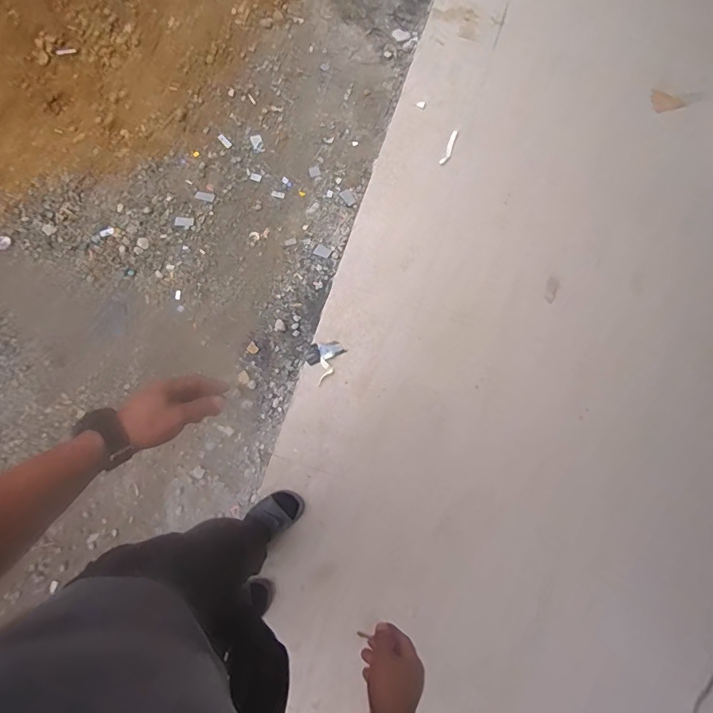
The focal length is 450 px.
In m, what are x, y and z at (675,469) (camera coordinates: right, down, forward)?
(1.092, 0.382, 1.547)

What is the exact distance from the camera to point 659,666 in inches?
58.70

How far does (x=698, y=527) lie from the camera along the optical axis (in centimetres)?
147.8

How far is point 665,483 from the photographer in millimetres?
1540

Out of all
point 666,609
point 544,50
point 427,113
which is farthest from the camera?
point 544,50

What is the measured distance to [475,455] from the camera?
1561 millimetres

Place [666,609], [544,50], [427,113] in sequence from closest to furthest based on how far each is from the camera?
[666,609], [427,113], [544,50]

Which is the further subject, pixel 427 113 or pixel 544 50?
pixel 544 50

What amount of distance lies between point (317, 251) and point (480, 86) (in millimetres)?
1043

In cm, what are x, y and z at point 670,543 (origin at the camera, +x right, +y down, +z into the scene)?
(104.3, 61.6, 152.0)

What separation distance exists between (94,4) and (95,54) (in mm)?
282

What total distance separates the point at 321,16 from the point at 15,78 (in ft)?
4.55

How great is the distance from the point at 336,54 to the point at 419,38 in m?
0.39

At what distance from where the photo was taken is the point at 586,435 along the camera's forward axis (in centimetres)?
166.1

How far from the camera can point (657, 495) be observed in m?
1.55

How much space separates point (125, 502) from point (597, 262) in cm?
199.6

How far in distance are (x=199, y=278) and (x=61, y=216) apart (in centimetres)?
62.5

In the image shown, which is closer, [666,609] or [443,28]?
[666,609]

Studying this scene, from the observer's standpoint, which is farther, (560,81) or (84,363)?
(560,81)

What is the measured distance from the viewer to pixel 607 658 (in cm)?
148.7

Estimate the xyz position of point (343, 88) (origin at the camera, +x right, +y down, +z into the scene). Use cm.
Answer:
(-6.0, -121.5, 193.3)

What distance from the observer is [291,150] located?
1837 millimetres

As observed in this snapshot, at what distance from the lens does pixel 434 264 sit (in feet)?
5.32
